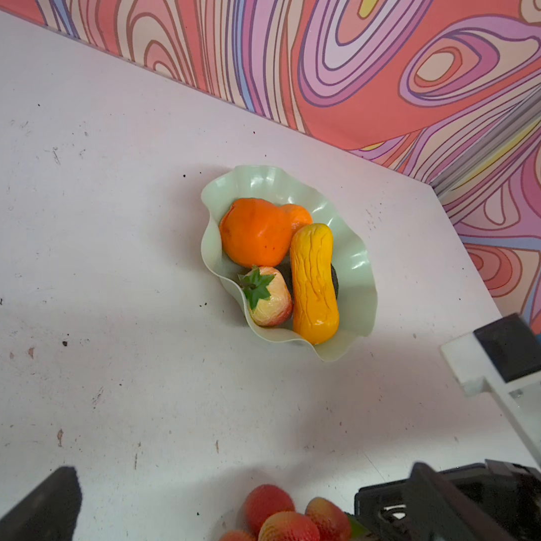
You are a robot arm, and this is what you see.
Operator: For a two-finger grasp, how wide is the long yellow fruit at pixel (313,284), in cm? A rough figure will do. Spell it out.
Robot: four centimetres
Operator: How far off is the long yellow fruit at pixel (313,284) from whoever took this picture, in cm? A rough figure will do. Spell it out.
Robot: thirty-four centimetres
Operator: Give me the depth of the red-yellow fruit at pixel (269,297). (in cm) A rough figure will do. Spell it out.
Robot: thirty-three centimetres
